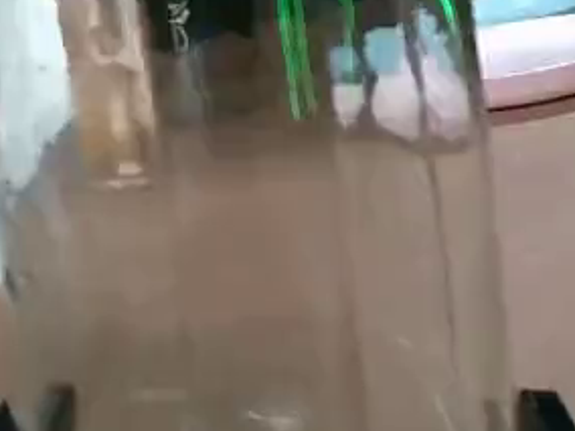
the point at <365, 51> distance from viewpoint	4 in
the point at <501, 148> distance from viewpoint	15 in
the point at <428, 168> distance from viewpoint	4 in
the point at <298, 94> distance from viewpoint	4 in
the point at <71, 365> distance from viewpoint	4 in
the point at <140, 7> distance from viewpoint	3 in
